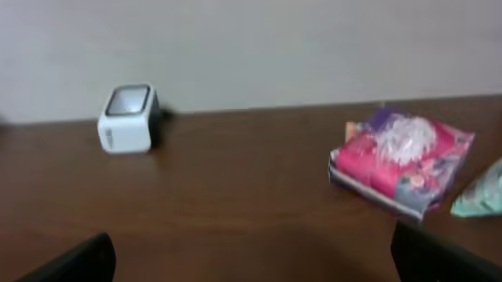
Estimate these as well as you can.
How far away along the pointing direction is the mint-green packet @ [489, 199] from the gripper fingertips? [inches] 6.8 inches
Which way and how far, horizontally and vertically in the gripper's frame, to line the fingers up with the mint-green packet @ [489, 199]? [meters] Right: 0.258 meters, then down: 0.095 meters
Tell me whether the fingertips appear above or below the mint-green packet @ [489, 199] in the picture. Below
